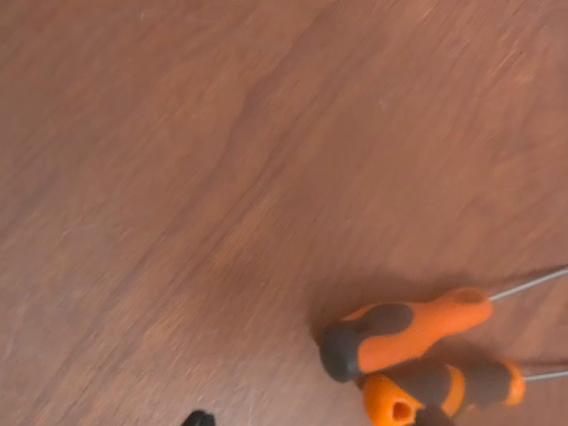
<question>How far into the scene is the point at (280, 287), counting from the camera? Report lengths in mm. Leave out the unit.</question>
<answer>160</answer>
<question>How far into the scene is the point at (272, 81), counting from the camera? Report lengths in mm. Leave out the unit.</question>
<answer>161</answer>
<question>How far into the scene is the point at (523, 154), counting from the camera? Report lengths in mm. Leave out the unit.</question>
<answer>190</answer>
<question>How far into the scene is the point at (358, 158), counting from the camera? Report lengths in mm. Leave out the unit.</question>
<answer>169</answer>
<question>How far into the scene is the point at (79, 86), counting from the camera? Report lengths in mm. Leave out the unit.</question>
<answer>145</answer>
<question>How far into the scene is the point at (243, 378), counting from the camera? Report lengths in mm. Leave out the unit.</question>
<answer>156</answer>
